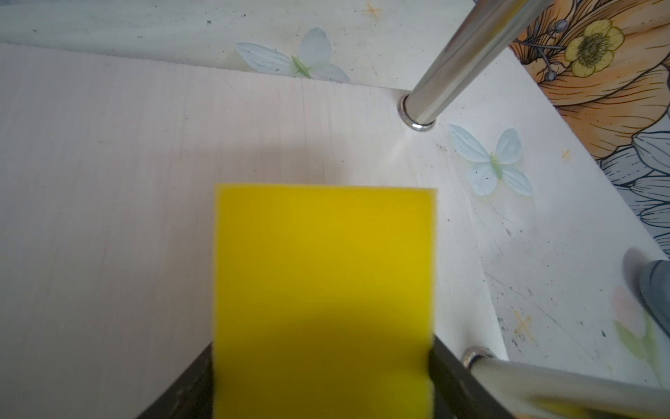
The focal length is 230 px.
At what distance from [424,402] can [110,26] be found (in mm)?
340

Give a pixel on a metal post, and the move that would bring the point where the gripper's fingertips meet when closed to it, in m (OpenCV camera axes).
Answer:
(452, 65), offset (0.071, -0.121, 0.036)

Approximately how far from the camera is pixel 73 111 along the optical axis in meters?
0.12

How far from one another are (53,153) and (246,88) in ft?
0.32

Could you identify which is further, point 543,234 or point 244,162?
point 543,234

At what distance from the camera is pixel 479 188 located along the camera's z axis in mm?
254

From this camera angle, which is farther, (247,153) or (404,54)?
(404,54)

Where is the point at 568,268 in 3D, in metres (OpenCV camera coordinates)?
(0.253, 0.065, 0.246)

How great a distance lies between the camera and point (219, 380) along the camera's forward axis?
0.07m

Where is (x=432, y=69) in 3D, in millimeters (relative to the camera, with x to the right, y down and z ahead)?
(64, -75, 142)

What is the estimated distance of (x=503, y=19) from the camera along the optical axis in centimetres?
10.6

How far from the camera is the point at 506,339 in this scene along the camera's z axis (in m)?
0.20

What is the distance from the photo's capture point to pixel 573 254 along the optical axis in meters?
0.26

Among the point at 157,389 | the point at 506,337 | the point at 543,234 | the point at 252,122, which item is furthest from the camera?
the point at 543,234

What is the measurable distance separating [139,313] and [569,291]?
35.4 cm

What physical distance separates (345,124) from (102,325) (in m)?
0.15

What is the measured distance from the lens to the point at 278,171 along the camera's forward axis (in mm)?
134

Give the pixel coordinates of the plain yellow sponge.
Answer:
[323,290]

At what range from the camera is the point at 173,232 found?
11.2 cm
